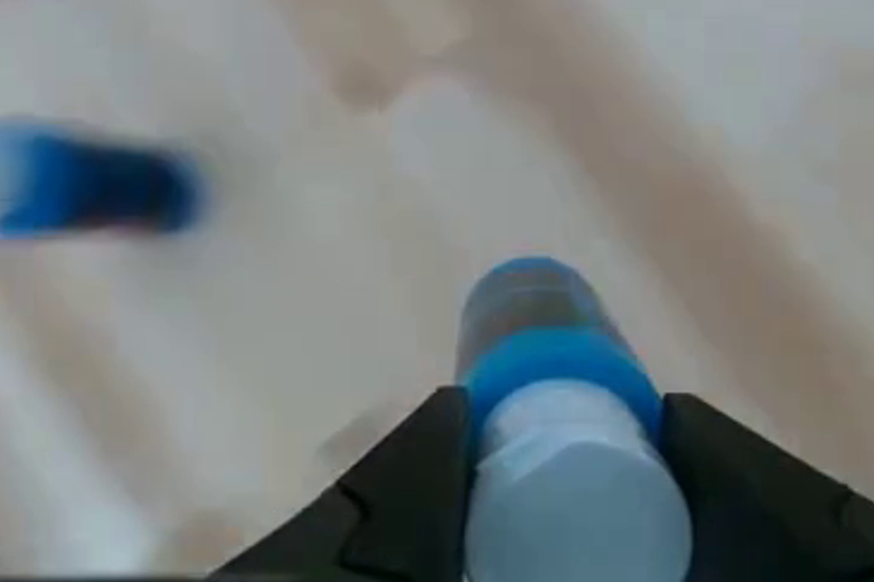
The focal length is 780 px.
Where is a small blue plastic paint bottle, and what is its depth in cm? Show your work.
Location: (22, 178)
Edges: (26, 120), (26, 235)
Size in the image = 235 - 120 = 115 px
True size ~ 3.2 cm
Distance from the camera = focal length * true size / size in the image = 780 * 3.2 / 115 = 21.7 cm
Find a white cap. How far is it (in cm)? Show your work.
Location: (580, 516)
Edges: (473, 498), (690, 534)
Size in the image = sqrt((690 - 473)**2 + (534 - 498)**2) = 220 px
True size ~ 2.4 cm
Distance from the camera = focal length * true size / size in the image = 780 * 2.4 / 220 = 8.5 cm
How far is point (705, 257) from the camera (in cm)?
24.6
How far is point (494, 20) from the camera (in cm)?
25.9
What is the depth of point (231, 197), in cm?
29.0
